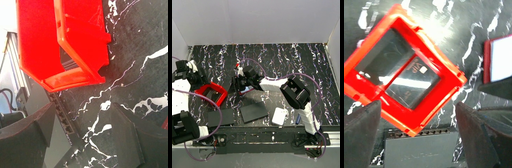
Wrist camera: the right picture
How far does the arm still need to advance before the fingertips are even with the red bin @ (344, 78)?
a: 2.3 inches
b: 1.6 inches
b
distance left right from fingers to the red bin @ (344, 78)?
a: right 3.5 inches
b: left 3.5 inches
b
